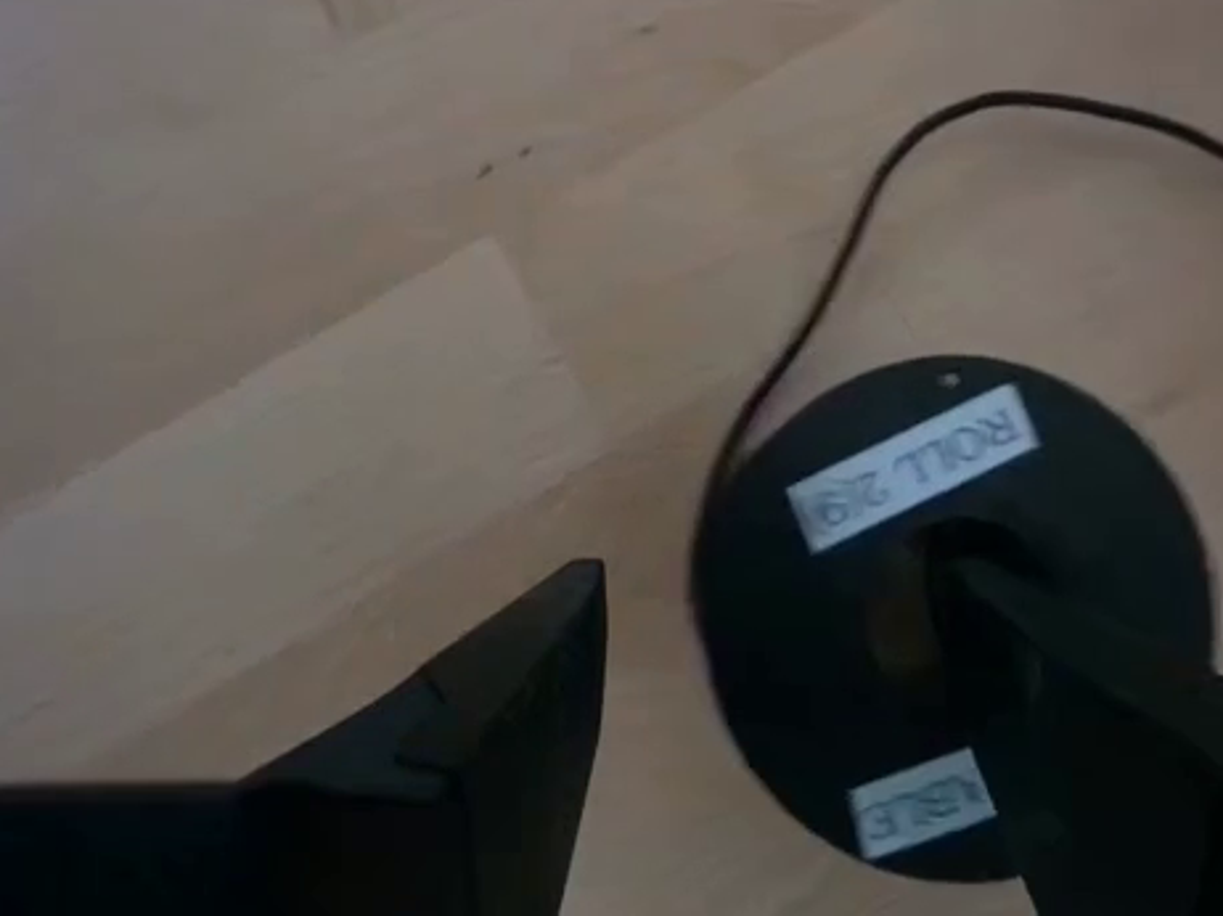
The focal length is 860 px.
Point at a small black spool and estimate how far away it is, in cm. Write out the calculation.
Pixel: (1070, 514)
Endpoints: (719, 695), (1150, 452)
Size in pixels = sqrt((1150 - 719)^2 + (695 - 452)^2) = 495 px
Actual size: about 6.2 cm
Distance from the camera = focal length * actual size / size in pixels = 860 * 6.2 / 495 = 10.8 cm
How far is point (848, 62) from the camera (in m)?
0.150
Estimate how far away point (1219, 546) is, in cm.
14.5
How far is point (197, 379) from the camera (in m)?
0.145
